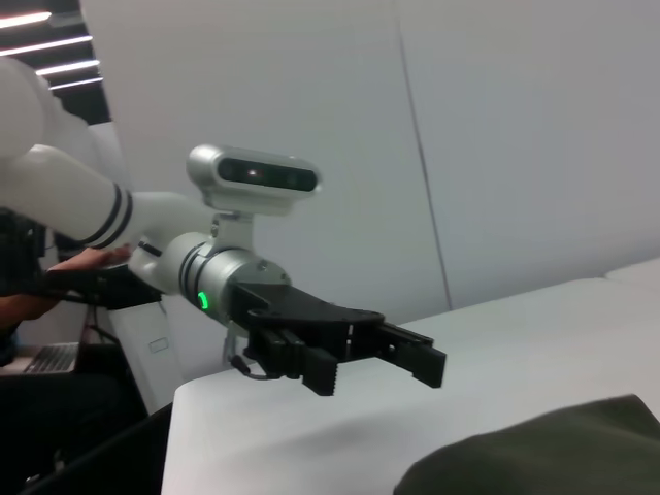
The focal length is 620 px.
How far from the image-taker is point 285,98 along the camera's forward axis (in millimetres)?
861

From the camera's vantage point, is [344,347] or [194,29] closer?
[344,347]

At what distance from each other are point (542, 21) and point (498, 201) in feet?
0.86

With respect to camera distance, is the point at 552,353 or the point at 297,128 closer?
the point at 552,353

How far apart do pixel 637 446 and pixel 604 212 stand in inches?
25.14

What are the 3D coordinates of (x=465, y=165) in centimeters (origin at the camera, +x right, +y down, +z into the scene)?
(19.1, -12.5, 92.3)

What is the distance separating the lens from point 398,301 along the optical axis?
0.93 m

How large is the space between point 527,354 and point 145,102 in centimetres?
56.4

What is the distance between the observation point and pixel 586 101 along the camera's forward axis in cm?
92.9

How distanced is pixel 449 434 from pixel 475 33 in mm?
602

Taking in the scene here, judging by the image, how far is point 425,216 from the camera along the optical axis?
0.93 meters

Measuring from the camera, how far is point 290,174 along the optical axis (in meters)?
0.51

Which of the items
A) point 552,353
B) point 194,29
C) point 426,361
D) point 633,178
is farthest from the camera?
point 633,178

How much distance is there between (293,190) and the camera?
51.0 cm

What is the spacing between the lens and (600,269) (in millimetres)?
974

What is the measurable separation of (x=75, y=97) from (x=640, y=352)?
3539 millimetres

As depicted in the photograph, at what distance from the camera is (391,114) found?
0.90 meters

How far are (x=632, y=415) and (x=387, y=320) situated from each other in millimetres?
519

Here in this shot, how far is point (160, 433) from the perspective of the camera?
2.421 ft

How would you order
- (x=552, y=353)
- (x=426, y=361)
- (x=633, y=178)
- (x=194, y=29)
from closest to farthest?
(x=426, y=361), (x=552, y=353), (x=194, y=29), (x=633, y=178)

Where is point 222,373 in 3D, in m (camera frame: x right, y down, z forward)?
(-0.147, 0.160, 0.811)

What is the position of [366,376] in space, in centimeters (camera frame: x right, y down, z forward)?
(3.3, 14.0, 68.9)

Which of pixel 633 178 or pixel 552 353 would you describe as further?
pixel 633 178
